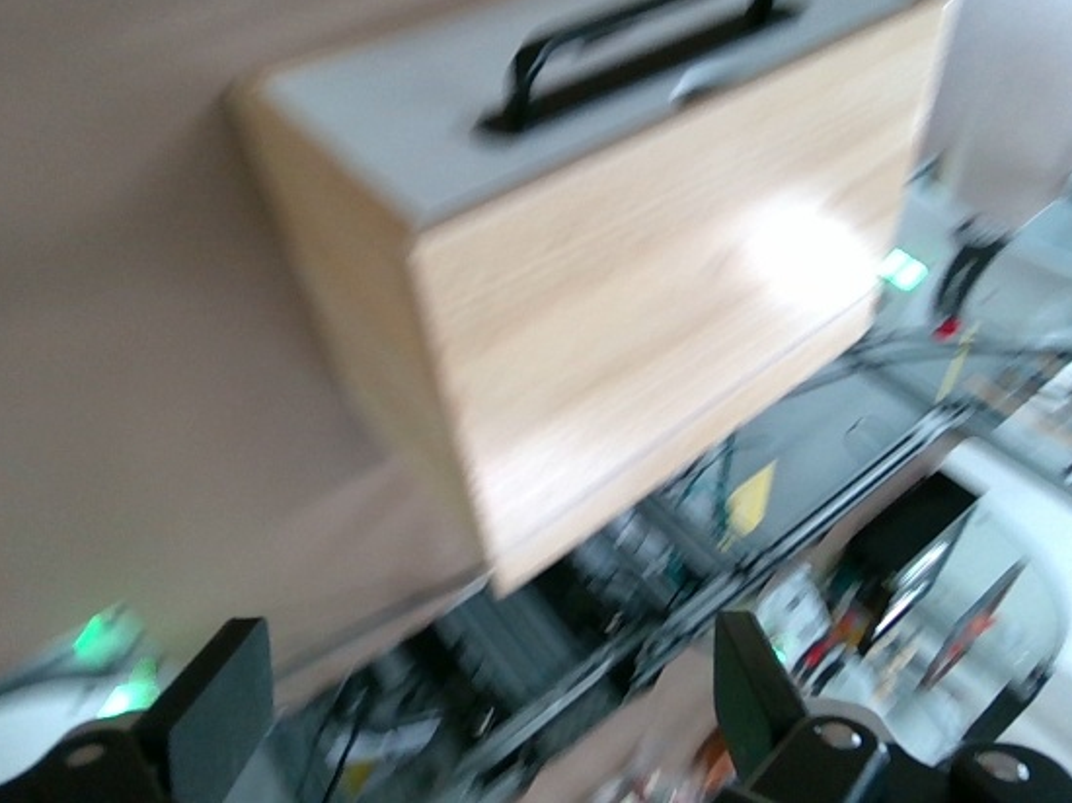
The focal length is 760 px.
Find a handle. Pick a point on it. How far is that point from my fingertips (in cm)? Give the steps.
Where the fingertips would meet: pixel (496, 629), depth ≈ 16.4 cm
Handle: pixel (527, 110), depth ≈ 36.1 cm
Ahead = object depth - fingertip depth = 36.1 - 16.4 = 19.7 cm
Right of the fingertips ≈ 0.2 cm
Down from the fingertips ≈ -17.4 cm
Total distance = sqrt(ahead^2 + right^2 + down^2) = sqrt(19.7^2 + 0.2^2 + (-17.4)^2) = 26.3 cm
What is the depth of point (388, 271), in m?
0.330
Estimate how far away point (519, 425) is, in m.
0.386
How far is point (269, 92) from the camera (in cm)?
40.9
